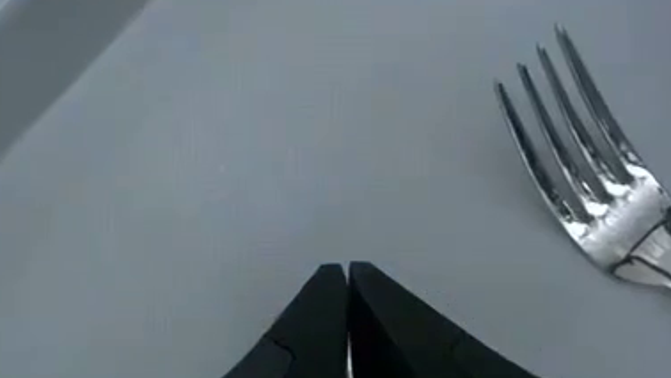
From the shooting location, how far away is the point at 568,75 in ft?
0.490

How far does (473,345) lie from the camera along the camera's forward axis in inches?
2.87

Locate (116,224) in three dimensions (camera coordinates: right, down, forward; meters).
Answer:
(-0.056, 0.009, 0.143)

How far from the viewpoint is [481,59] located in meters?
0.151

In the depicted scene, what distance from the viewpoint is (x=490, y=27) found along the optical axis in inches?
5.98

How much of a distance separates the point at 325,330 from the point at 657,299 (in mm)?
104

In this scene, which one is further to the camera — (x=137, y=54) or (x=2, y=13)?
(x=137, y=54)

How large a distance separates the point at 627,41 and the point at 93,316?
15.3cm

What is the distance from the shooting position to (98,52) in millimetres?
148

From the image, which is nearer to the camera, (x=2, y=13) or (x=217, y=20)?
(x=2, y=13)

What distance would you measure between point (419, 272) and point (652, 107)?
0.072m

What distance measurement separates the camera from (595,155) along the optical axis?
0.477 feet

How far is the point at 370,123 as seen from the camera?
14.8cm

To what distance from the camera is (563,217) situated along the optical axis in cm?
14.4

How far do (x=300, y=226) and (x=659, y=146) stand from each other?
0.091 m

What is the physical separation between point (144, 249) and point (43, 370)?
39mm

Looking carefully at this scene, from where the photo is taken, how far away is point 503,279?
0.471 feet

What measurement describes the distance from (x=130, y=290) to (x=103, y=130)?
0.138 feet

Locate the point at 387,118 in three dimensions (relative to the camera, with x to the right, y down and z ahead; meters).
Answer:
(0.013, -0.018, 0.148)

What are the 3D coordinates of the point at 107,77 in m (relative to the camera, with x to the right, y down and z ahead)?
(-0.060, -0.030, 0.147)
